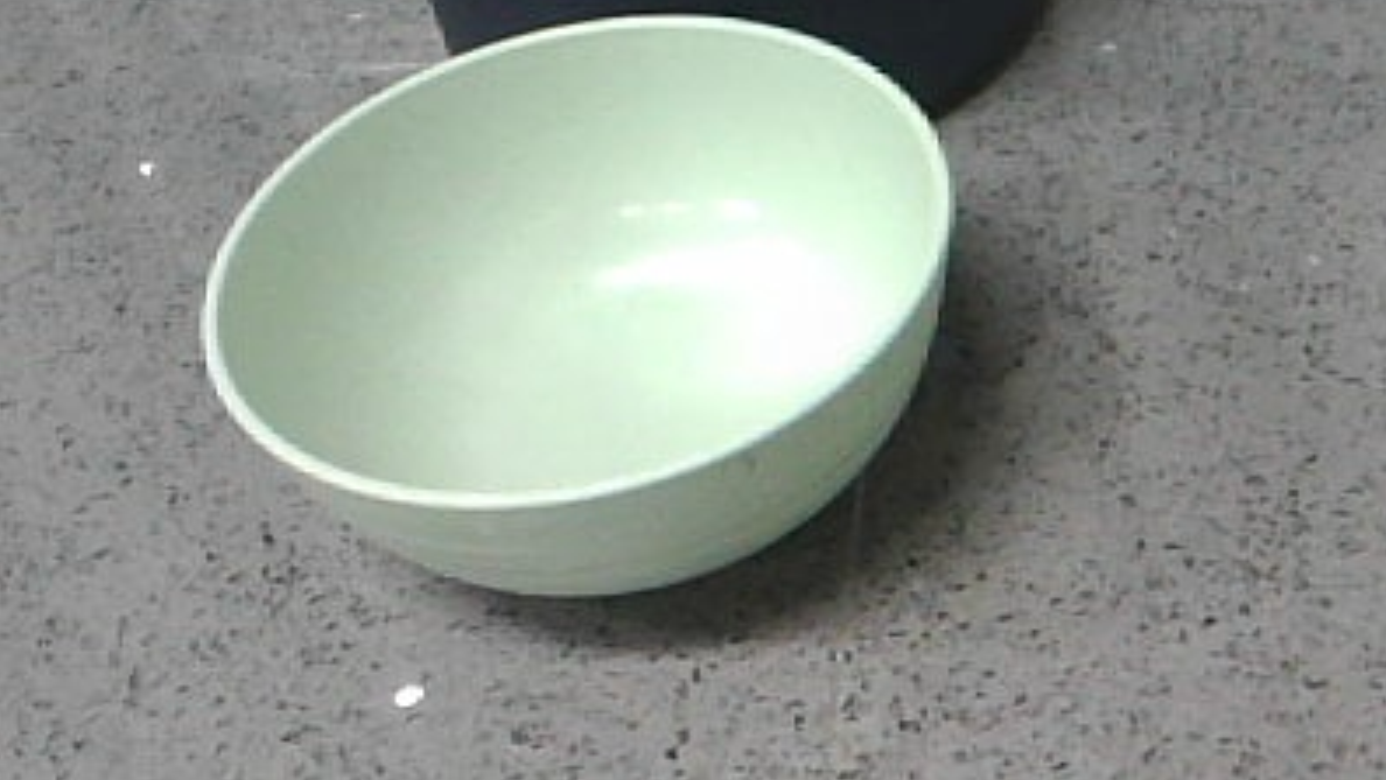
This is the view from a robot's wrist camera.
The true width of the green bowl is 13 centimetres.
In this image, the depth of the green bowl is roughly 37 centimetres.
